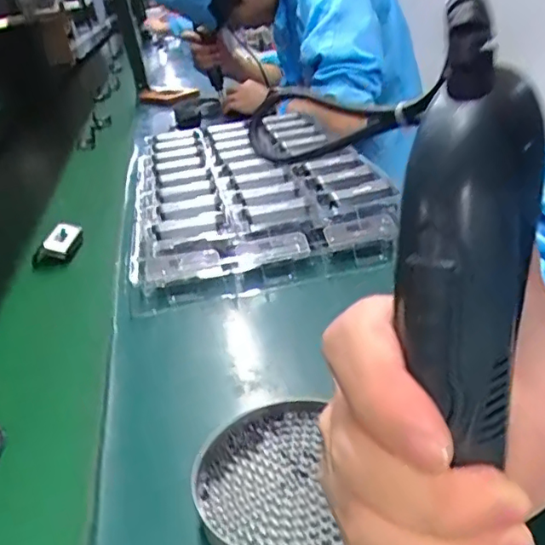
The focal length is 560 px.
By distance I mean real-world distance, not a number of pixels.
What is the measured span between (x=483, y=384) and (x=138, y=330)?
400mm

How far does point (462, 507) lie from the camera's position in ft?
0.513

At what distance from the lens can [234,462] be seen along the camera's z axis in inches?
13.56

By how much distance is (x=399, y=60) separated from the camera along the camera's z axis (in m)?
1.076

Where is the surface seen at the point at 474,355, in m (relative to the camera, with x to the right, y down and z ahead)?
(0.056, 0.023, 0.156)

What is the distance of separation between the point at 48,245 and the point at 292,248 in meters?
0.314

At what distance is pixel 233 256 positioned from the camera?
0.570m

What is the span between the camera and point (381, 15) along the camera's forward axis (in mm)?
1028

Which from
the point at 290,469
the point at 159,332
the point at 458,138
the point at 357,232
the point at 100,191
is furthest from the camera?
the point at 100,191

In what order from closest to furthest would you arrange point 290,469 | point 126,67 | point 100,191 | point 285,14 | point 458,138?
point 458,138
point 290,469
point 285,14
point 100,191
point 126,67

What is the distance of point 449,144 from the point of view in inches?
6.11

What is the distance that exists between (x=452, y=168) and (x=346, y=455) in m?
0.089

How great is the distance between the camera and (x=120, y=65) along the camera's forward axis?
2.261 metres

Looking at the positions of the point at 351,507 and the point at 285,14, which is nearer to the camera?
the point at 351,507

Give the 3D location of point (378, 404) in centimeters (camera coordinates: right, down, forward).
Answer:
(2.9, 3.7, 15.6)

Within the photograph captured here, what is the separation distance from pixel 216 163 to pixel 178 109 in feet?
1.710

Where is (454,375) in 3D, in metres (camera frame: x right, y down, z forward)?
(0.050, 0.029, 0.156)

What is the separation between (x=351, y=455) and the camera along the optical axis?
168 millimetres

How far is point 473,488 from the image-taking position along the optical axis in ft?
0.517

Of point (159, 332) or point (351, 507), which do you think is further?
point (159, 332)

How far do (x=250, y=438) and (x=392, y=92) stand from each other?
87.6 centimetres

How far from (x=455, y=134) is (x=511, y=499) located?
10.4 centimetres

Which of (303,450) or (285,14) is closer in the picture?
(303,450)
